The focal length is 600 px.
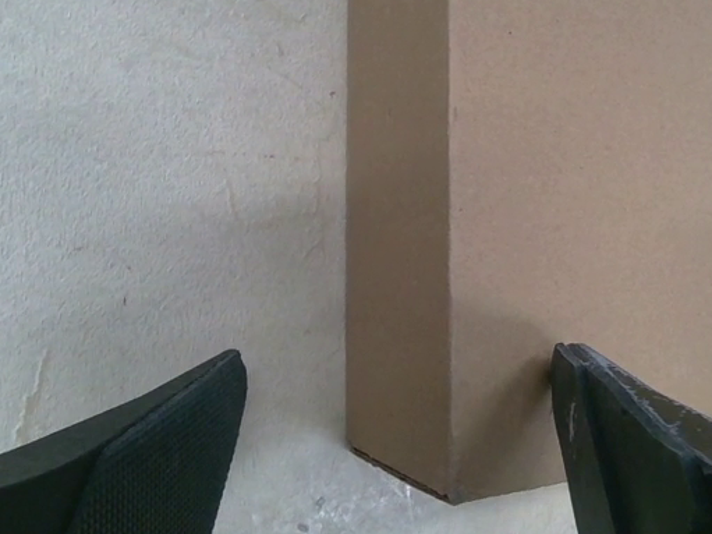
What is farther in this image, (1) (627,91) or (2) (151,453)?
(1) (627,91)

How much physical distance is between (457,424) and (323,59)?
12.3cm

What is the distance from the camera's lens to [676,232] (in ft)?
0.555

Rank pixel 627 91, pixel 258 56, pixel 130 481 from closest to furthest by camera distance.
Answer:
pixel 130 481 → pixel 627 91 → pixel 258 56

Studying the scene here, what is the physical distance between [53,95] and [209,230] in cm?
5.1

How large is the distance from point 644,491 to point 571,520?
15.0 centimetres

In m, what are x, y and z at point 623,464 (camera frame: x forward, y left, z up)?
(0.103, -0.048, -0.036)

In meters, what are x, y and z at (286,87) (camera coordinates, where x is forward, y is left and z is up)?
(0.189, 0.021, 0.056)

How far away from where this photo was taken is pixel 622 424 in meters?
0.102

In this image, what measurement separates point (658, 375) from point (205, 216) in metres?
0.138

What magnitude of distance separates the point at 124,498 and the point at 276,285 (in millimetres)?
95

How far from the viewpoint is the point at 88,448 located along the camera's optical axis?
9.2 centimetres

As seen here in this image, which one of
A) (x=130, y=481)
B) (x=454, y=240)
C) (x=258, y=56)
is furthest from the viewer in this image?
(x=258, y=56)

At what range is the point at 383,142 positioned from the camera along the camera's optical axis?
173 millimetres

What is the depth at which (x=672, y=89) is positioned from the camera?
0.570 ft

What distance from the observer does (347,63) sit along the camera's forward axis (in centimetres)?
19.8

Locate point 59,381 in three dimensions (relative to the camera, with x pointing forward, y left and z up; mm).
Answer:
(161, 74, -29)

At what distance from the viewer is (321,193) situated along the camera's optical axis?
192 millimetres

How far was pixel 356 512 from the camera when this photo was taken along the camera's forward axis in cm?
19.0

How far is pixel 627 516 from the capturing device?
0.331 feet

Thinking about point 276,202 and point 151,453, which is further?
point 276,202

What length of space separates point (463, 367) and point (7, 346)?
0.111m

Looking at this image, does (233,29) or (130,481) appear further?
(233,29)
